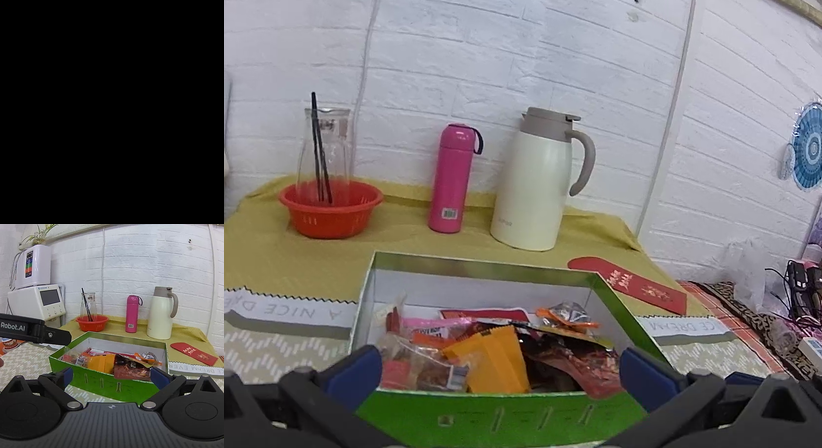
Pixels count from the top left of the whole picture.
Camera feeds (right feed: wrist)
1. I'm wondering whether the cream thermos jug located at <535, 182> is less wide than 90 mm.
no
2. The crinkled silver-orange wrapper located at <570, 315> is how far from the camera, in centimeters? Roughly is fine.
40 cm
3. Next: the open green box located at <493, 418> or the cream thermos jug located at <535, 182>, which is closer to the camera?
the open green box
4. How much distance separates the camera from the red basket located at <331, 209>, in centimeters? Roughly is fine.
51 cm
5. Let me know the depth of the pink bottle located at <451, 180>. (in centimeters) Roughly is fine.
65 cm
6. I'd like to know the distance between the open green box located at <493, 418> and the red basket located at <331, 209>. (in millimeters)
409 mm
